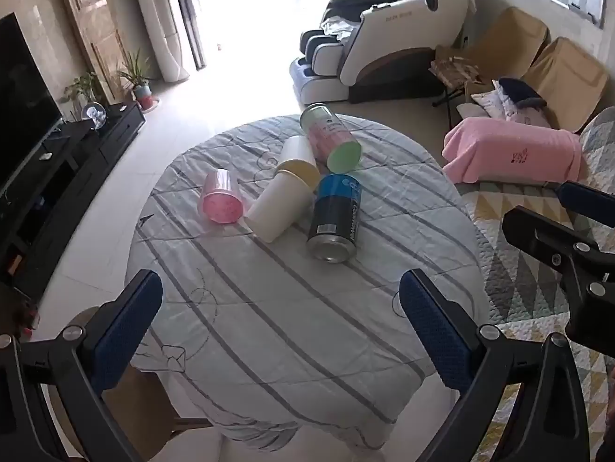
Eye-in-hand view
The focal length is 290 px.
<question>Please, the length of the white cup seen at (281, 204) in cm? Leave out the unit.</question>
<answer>9.9</answer>
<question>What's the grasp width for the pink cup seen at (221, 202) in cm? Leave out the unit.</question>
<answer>6.3</answer>
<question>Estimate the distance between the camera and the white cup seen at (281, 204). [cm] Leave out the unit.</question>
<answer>39.3</answer>
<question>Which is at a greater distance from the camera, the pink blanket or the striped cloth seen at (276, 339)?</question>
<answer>pink blanket</answer>
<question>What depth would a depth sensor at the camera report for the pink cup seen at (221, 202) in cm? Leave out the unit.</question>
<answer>42.1</answer>
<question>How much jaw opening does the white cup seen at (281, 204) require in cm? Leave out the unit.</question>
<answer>6.0</answer>
